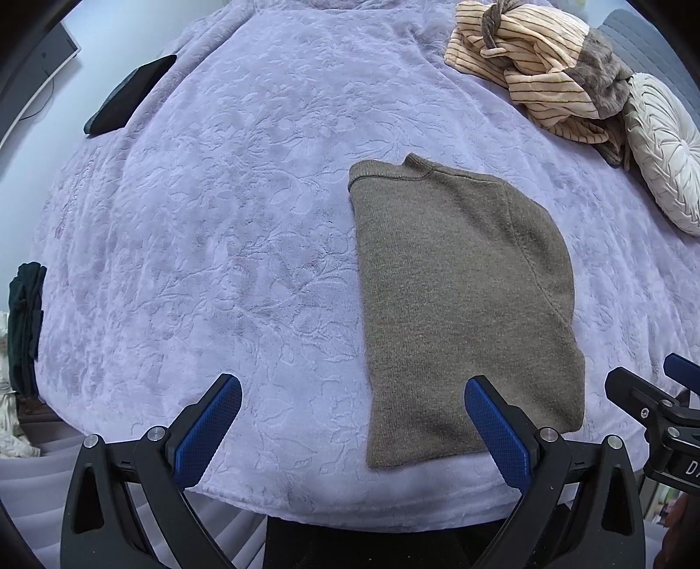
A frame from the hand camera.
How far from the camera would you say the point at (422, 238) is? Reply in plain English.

The picture puts the point at (422, 238) at a depth of 22.1 cm.

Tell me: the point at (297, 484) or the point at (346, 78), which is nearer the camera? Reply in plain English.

Out of the point at (297, 484) and the point at (346, 78), closest to the camera is the point at (297, 484).

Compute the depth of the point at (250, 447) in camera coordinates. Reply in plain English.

The point at (250, 447) lies at roughly 21.1 cm from the camera.

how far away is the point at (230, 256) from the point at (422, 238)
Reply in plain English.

A string stretched from the point at (422, 238) to the point at (230, 256) would measure 20.0 cm.

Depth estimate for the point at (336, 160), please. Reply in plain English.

The depth of the point at (336, 160) is 30.2 cm.

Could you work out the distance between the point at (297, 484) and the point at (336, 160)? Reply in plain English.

The estimated distance from the point at (336, 160) to the point at (297, 484) is 35.7 cm.

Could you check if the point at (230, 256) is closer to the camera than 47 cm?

Yes

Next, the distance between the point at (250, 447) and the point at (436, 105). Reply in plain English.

The point at (436, 105) lies at a distance from the point at (250, 447) of about 50.8 cm.

